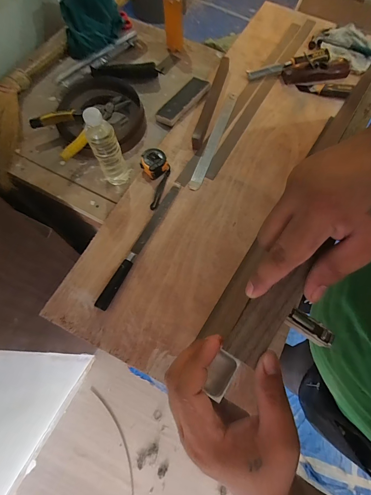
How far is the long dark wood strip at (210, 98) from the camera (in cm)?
73.4
